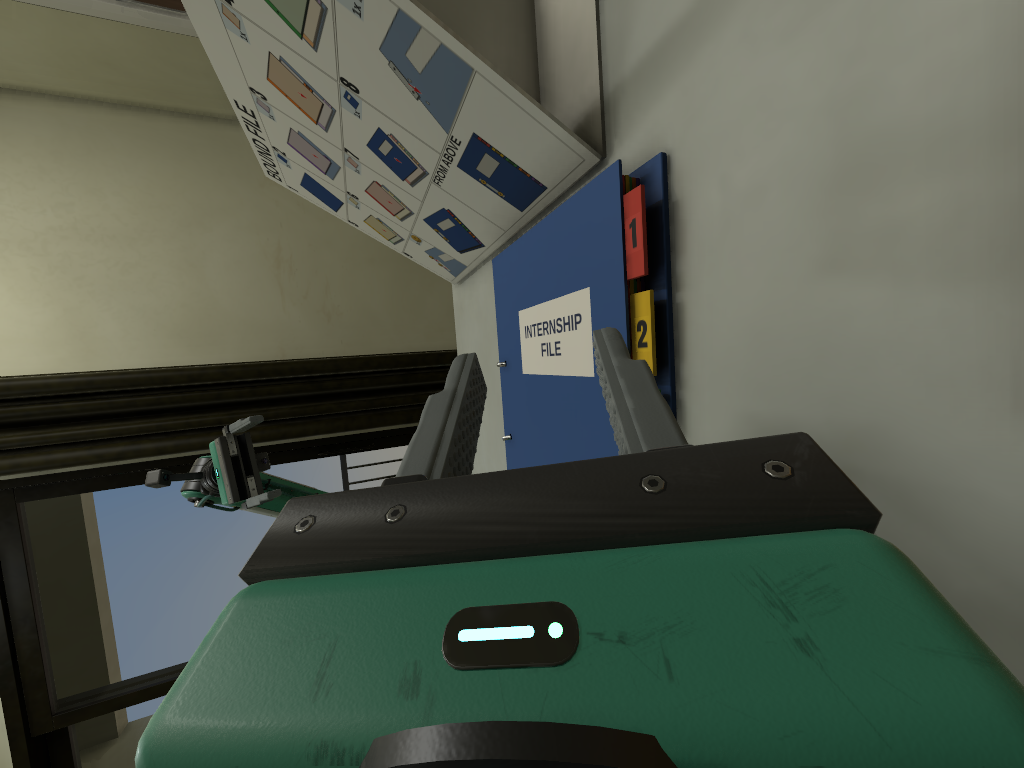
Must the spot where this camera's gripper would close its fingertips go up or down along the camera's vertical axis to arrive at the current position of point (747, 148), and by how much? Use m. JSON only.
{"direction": "up", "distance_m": 0.095}

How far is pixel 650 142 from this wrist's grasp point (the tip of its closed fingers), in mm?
159

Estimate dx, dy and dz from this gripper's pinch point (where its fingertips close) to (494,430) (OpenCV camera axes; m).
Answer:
(-0.035, 0.075, 0.371)

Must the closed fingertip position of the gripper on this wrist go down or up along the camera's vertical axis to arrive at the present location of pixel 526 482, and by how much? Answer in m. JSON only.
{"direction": "down", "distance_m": 0.030}

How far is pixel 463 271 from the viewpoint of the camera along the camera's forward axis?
0.567 meters

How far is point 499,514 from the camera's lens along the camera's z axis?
0.071m

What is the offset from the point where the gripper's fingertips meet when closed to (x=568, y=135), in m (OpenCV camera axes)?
(0.026, -0.153, 0.084)

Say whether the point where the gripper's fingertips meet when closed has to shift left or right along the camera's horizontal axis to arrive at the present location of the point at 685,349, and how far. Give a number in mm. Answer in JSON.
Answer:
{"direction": "right", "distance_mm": 86}

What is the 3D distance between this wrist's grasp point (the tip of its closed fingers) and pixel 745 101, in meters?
0.148

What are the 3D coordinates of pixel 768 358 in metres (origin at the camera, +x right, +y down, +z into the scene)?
(0.115, -0.011, 0.170)

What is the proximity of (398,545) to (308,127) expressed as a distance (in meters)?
0.448

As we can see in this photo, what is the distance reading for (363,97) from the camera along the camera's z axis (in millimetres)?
297

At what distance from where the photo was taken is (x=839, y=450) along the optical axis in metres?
0.147

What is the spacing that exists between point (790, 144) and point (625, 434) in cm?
14.8

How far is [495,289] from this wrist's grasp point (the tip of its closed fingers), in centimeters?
27.0

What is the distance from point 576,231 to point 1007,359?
0.675 ft

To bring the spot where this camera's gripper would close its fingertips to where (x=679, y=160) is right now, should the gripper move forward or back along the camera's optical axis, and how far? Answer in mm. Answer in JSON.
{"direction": "forward", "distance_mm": 40}

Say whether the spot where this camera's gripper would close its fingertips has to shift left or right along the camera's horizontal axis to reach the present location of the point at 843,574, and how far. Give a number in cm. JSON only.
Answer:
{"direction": "right", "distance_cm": 3.2}

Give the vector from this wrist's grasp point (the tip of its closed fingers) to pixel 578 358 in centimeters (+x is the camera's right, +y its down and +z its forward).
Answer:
(3.7, -0.8, 10.9)

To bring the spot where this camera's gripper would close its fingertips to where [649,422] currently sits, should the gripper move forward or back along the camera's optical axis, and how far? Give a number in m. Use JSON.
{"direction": "back", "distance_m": 0.064}
